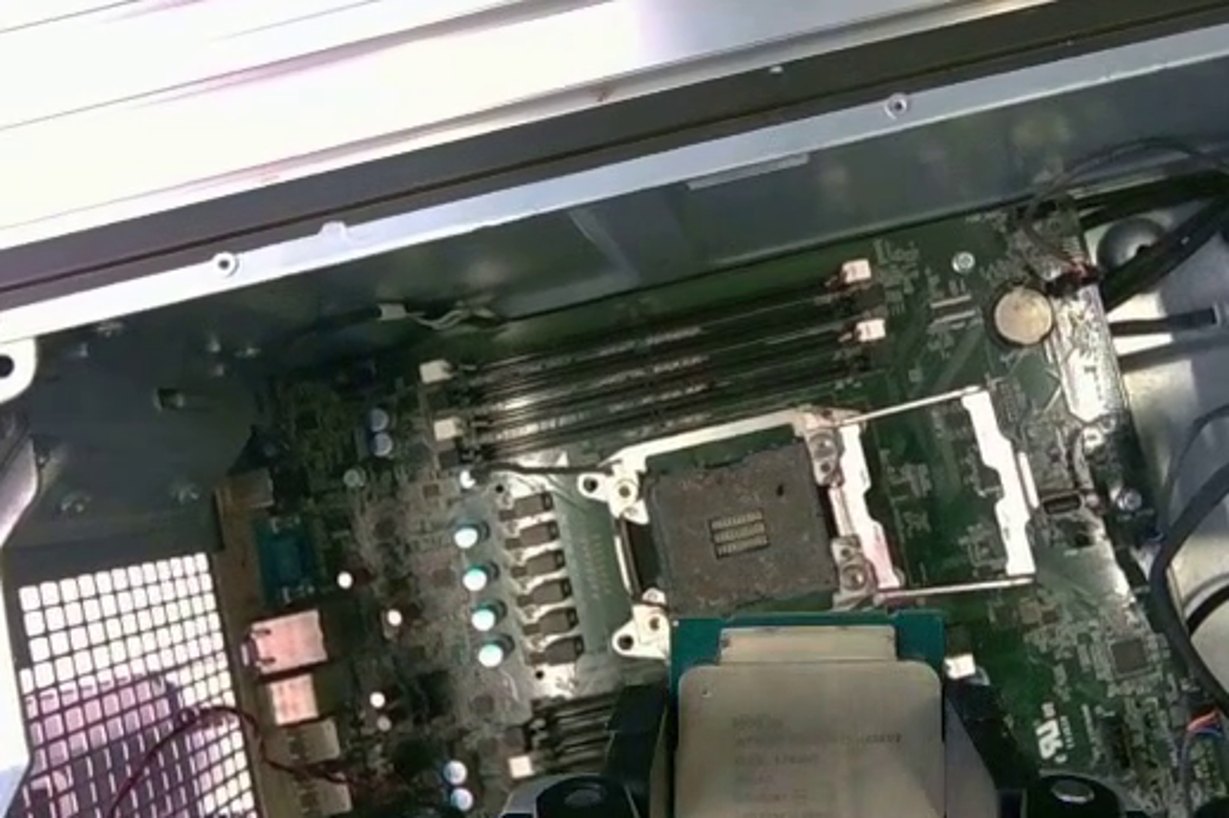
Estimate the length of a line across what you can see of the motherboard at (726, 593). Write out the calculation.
Real span ~ 30.0 cm
Edge pixels: (262, 693), (1146, 503)
Span in the image = sqrt((1146 - 262)**2 + (693 - 503)**2) = 904 px
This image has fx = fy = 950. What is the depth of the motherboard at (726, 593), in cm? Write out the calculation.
Distance from the camera = focal length * real span / span in the image = 950 * 30.0 / 904 = 31.5 cm
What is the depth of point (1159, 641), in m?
0.323
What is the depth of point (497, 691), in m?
0.324
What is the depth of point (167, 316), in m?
0.237
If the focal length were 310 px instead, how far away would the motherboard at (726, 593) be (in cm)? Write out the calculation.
Distance from the camera = focal length * real span / span in the image = 310 * 30.0 / 904 = 10.3 cm
